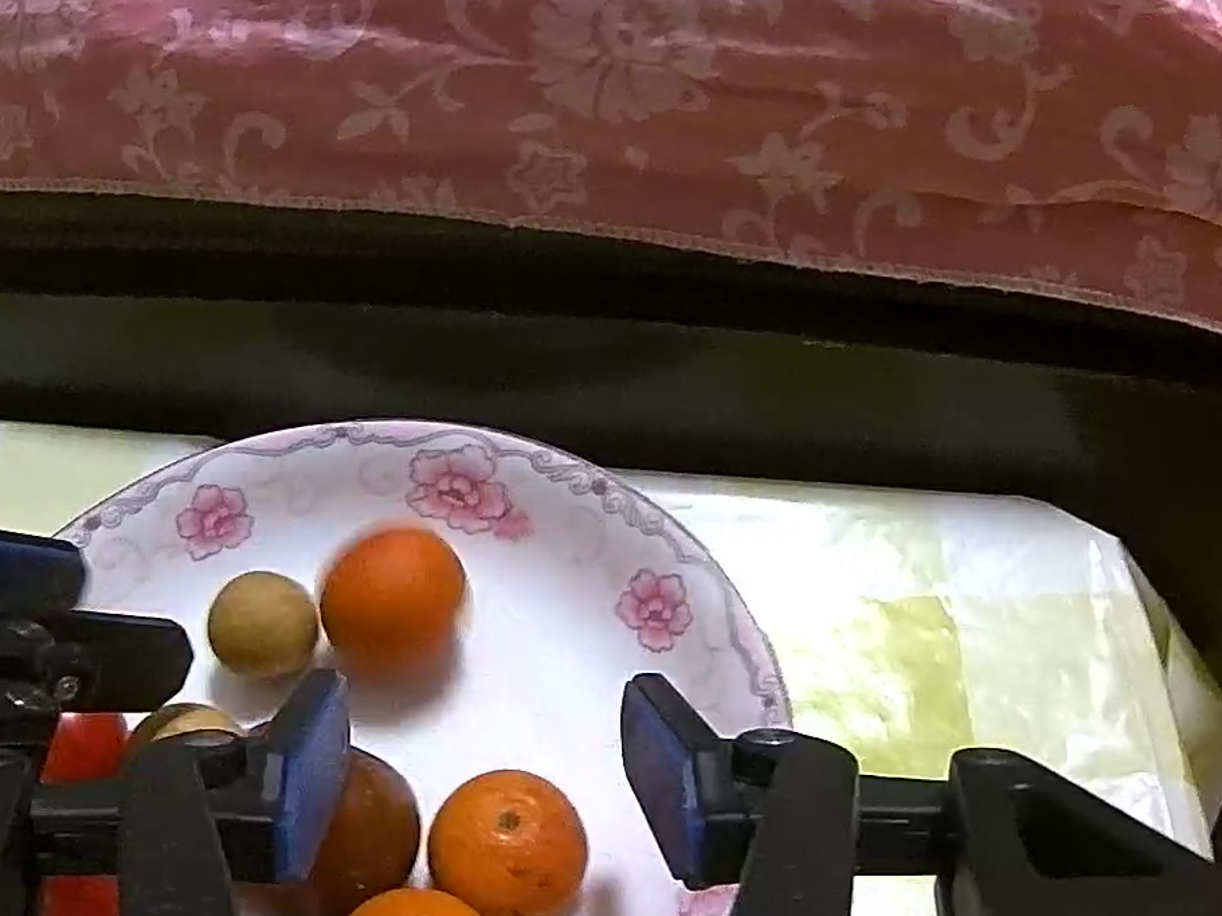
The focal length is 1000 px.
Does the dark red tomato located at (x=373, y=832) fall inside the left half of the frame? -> yes
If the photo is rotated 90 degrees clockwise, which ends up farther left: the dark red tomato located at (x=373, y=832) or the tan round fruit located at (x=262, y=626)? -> the dark red tomato
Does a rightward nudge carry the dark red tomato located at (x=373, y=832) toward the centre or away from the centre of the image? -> toward the centre
